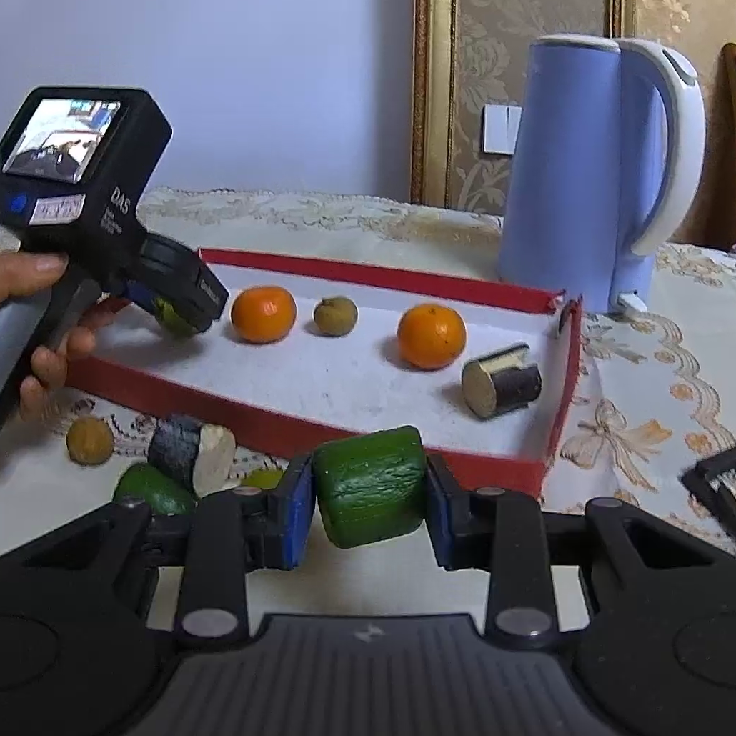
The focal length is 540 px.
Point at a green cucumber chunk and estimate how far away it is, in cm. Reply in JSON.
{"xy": [372, 495], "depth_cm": 12.9}
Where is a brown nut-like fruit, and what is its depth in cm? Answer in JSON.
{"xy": [90, 441], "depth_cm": 25.0}
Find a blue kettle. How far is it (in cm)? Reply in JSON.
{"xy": [582, 170], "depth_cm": 39.2}
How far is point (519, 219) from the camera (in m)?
0.456
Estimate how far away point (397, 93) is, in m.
0.987
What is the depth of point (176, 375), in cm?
33.5
